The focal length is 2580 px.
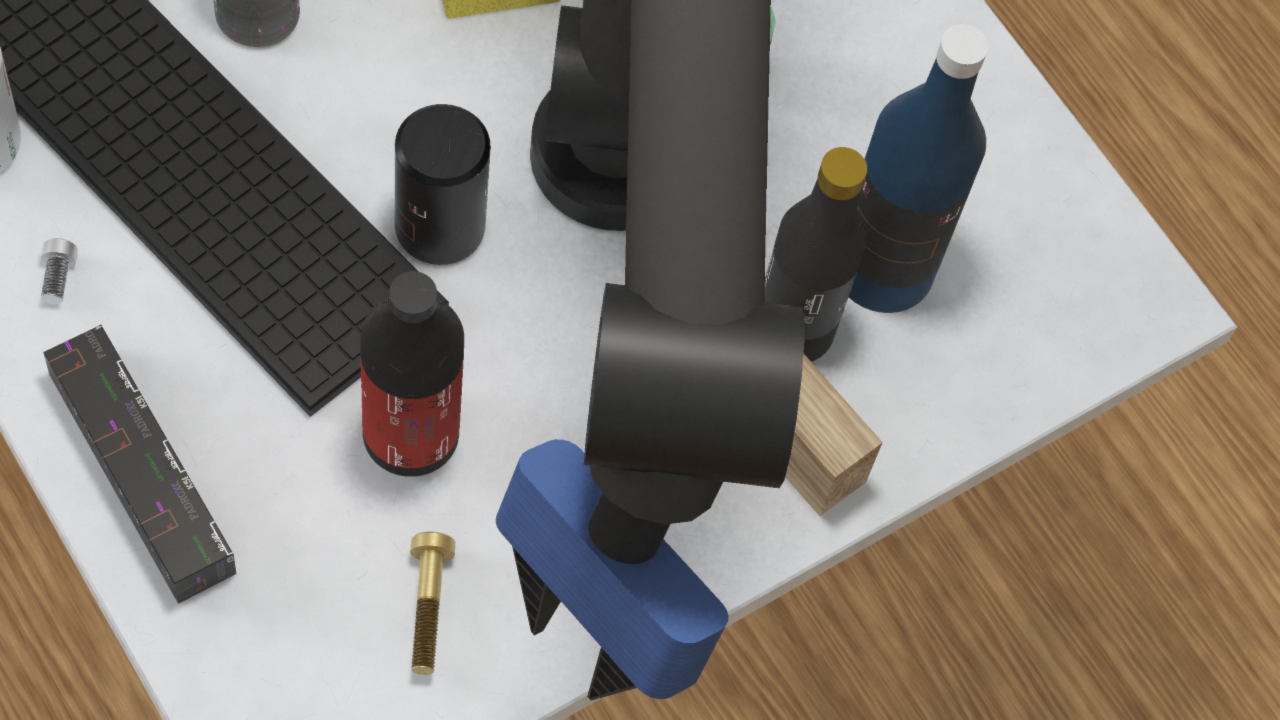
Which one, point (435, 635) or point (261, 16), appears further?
point (261, 16)

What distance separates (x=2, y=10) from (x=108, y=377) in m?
0.326

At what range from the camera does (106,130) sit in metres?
1.878

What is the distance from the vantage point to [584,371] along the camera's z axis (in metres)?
1.845

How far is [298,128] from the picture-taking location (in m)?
1.912

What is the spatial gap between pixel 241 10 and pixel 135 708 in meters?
0.873

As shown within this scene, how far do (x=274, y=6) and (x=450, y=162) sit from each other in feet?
0.728

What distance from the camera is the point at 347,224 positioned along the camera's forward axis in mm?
1861

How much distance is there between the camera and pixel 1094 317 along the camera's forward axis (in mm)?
1900

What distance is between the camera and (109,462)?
1743 millimetres

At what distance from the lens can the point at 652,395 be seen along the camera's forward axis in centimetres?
131.8

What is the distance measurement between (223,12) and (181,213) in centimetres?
16.2

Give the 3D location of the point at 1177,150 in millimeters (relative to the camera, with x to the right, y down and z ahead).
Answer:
(599, -234, 2882)

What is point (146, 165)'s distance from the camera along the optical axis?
186.8 cm

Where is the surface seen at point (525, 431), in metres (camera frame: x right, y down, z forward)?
(-0.081, 0.050, 1.821)

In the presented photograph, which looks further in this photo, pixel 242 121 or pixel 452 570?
pixel 242 121

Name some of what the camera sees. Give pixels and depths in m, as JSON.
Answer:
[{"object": "bottle", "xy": [411, 378], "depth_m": 1.661}]
